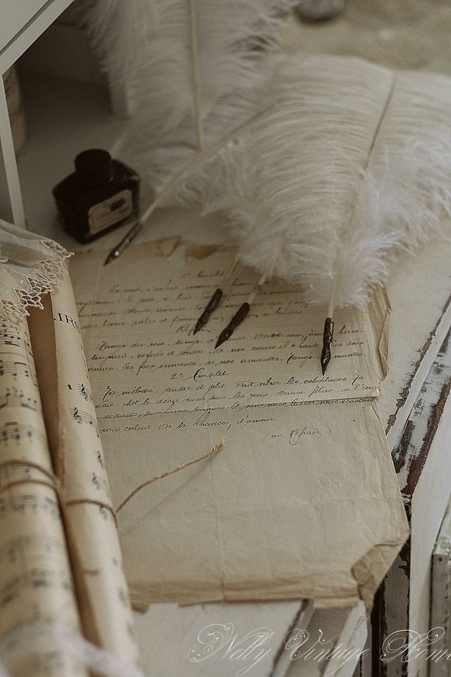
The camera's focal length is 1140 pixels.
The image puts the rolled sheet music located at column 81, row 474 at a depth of 23.7 in.
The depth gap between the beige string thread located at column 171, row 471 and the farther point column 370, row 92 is 7.2 in.
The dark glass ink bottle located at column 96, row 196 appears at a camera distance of 31.2 in.
